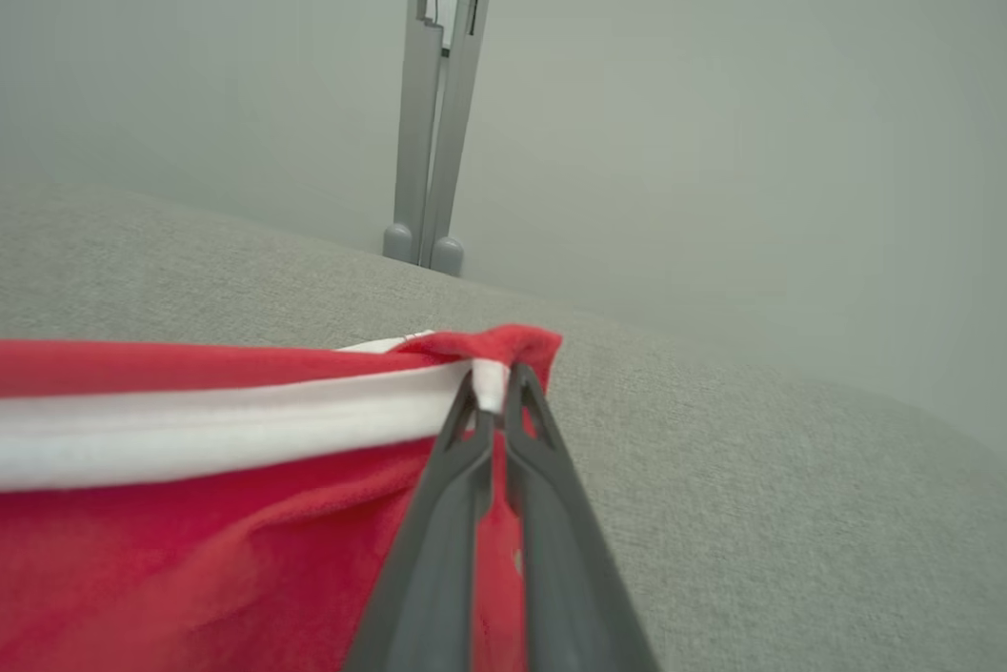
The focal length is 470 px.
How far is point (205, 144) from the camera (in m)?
0.59
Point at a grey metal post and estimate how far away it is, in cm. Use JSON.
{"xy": [422, 133], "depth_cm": 53.6}
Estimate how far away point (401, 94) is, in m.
0.51
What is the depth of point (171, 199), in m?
0.65
